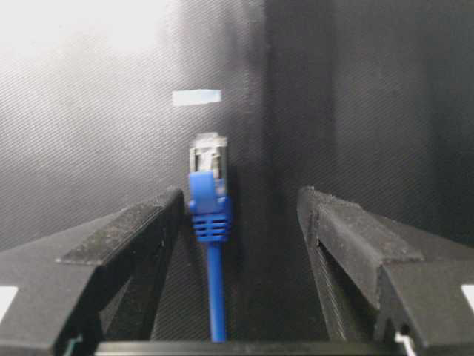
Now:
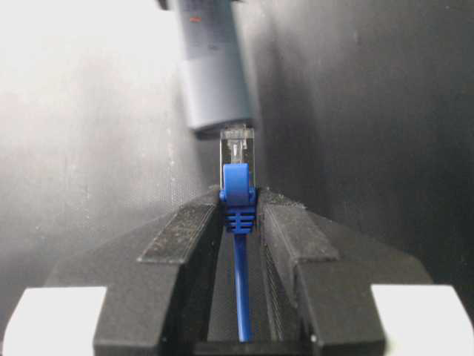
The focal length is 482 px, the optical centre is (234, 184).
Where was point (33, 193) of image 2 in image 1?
out of view
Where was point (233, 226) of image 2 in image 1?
moved
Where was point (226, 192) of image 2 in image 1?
moved
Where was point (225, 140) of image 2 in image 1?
moved
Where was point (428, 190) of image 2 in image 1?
out of view
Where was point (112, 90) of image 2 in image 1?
out of view
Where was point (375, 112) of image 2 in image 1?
out of view
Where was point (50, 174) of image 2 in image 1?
out of view
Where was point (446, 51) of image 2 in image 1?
out of view
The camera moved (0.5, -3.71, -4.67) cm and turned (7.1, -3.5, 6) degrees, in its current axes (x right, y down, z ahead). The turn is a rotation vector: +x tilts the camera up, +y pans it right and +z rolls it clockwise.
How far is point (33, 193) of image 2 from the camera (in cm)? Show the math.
In image 1: out of view, so can't triangulate
Estimated depth ≈ 20.5 cm
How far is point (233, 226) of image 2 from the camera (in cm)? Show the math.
In image 1: it moved, so can't triangulate
Estimated depth ≈ 15.7 cm
